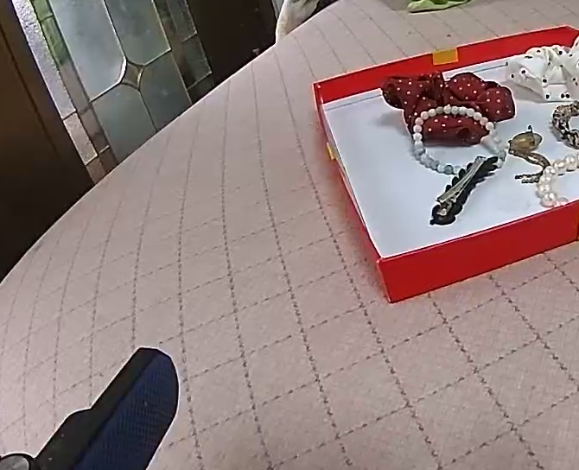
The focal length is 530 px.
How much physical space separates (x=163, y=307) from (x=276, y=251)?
82 millimetres

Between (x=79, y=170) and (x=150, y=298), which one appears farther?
(x=79, y=170)

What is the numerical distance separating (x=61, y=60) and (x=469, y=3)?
0.667 m

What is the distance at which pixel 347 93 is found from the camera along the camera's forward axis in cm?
47.5

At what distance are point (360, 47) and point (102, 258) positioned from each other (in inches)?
15.70

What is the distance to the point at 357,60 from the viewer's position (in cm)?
58.8

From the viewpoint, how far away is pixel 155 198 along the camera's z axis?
0.462 metres

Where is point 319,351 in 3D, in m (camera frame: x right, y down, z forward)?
(0.014, 0.059, 0.266)

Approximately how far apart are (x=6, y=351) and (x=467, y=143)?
38.8 cm

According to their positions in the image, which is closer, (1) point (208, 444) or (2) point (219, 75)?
(1) point (208, 444)

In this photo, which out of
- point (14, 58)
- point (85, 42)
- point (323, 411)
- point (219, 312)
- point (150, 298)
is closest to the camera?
point (323, 411)

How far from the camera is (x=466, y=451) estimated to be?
195mm

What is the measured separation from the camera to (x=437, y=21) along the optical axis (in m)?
0.607

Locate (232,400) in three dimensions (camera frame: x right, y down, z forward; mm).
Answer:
(-31, 83, 259)

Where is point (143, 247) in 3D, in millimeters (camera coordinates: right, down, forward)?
(-113, 11, 399)

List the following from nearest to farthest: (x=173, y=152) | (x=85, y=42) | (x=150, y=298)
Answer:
(x=150, y=298) → (x=173, y=152) → (x=85, y=42)

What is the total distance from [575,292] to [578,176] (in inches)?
3.93

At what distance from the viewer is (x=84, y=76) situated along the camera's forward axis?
2.853 feet

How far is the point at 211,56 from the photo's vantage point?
1.081 meters

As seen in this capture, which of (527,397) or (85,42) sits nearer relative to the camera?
(527,397)

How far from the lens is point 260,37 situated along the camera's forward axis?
1163 millimetres

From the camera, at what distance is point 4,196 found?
769 millimetres

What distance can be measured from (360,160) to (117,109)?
0.688 m
